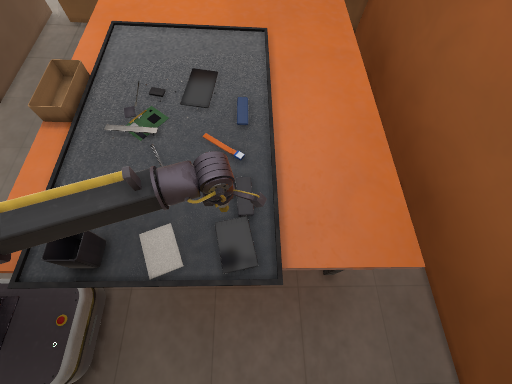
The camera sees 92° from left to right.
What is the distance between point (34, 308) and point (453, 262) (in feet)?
7.20

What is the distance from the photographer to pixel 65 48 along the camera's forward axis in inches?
92.51

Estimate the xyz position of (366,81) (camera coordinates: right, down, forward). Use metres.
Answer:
(0.569, -0.569, 1.280)

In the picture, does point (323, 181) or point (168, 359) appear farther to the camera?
point (168, 359)

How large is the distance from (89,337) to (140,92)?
1.24 metres

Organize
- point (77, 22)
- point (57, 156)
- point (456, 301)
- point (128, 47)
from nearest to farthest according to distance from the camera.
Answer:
point (57, 156), point (128, 47), point (456, 301), point (77, 22)

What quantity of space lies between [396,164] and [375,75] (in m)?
0.90

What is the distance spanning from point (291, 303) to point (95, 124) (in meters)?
1.38

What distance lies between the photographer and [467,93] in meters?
1.33

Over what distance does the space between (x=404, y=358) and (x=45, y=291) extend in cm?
193.4

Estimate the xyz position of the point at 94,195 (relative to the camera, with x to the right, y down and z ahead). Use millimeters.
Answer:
(-269, 6, 414)

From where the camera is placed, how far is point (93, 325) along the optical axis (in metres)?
1.30

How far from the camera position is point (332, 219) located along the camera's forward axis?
936 millimetres

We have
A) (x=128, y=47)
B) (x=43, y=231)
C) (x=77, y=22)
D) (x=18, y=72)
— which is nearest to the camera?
(x=43, y=231)

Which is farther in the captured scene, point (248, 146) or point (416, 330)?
point (416, 330)

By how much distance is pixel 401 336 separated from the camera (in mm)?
1448

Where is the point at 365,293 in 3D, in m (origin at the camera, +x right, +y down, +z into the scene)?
(0.679, 0.629, 1.541)

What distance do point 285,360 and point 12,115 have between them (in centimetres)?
267.3

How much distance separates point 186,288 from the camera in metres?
1.50

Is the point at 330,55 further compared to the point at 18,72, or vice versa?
the point at 18,72

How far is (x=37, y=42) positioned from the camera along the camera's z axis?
7.757ft

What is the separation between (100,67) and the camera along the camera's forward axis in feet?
3.91

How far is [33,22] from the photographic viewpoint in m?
2.34
